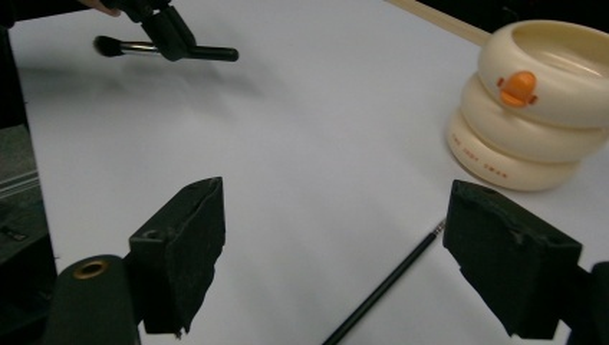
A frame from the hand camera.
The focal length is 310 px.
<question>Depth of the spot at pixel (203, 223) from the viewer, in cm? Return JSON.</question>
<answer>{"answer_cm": 8.1}</answer>
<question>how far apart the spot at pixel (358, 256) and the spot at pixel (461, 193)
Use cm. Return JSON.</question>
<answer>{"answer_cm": 12.8}</answer>
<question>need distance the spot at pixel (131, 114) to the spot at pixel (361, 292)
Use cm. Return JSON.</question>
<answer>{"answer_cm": 27.0}</answer>
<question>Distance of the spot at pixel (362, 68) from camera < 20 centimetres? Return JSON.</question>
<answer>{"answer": false}</answer>
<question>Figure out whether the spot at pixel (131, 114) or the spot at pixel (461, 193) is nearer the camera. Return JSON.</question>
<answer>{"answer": "spot at pixel (461, 193)"}</answer>
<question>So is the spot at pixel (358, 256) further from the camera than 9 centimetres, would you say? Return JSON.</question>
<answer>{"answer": true}</answer>
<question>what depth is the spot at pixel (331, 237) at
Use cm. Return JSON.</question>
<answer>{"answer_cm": 21.9}</answer>
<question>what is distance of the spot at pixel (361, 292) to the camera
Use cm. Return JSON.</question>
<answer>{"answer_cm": 19.3}</answer>
